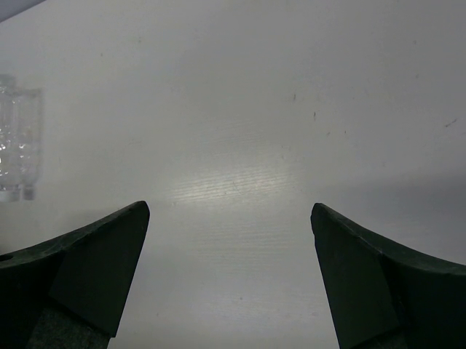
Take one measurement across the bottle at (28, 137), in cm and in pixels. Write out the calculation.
True span ≈ 21.4 cm
Edge pixels: (27, 89), (31, 199)
Apparent span = √((31 - 27)² + (199 - 89)²) = 110 px
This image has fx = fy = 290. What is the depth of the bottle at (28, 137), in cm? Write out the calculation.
Depth = focal length · true span / apparent span = 290 · 21.4 / 110 = 56.4 cm
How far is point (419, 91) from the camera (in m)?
0.321
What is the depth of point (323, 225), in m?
0.126
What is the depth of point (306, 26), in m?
0.364
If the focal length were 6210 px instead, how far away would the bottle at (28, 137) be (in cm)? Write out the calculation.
Depth = focal length · true span / apparent span = 6210 · 21.4 / 110 = 1208.1 cm
